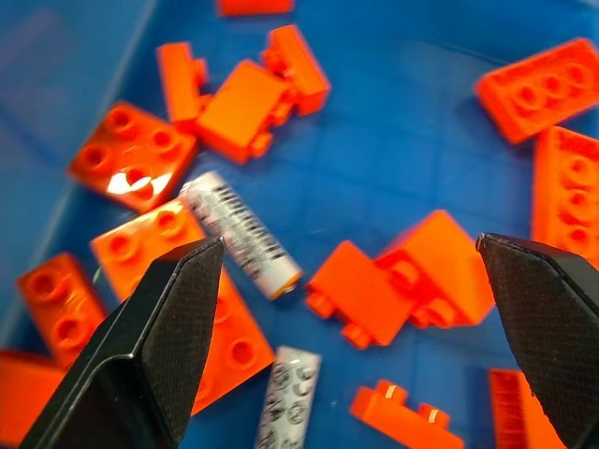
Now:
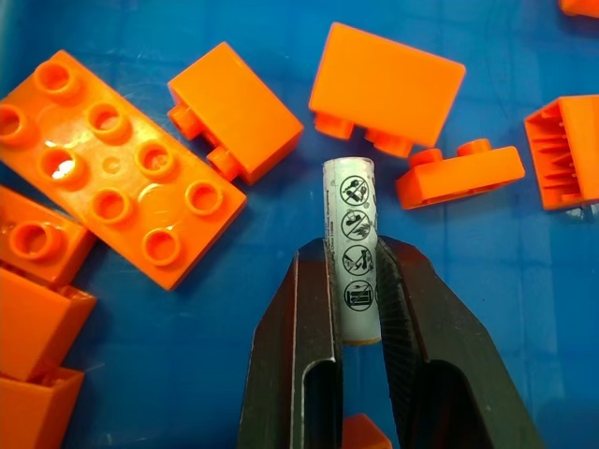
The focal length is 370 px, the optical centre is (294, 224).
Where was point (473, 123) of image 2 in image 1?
[444, 357]
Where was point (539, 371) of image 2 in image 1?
out of view
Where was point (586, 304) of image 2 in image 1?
out of view
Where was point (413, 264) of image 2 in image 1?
on the gripper
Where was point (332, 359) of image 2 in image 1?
on the gripper
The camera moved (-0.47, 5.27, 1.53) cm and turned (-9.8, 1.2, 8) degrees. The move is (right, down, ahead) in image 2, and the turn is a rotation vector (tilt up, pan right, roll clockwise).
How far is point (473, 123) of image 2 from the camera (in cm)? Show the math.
Match in image 1: (444, 357)
Lens distortion: small
Without the rotation = (444, 357) rotated by (9.8, -1.2, -8) degrees = (441, 268)
Parallax in y = 268 - 123 = 145 px
Pixels from centre = 268 - 224 = 44 px
Depth = (focal length × move down - pixels from centre × move ahead) / parallax = (370 × 5.27 - 44 × 1.53) / 145 = (1949.9 - 67.32) / 145 = 1882.58 / 145 = 13.0 cm
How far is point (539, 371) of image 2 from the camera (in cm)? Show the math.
Match in image 1: out of view, so can't triangulate
Depth ≈ 11.6 cm
